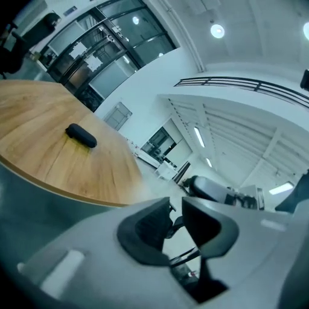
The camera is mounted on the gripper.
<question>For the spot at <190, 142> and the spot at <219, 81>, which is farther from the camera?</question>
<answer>the spot at <190, 142></answer>
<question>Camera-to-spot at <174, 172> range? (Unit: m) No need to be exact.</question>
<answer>4.4 meters</answer>
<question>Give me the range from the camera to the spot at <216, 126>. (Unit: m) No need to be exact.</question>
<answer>2.1 meters</answer>
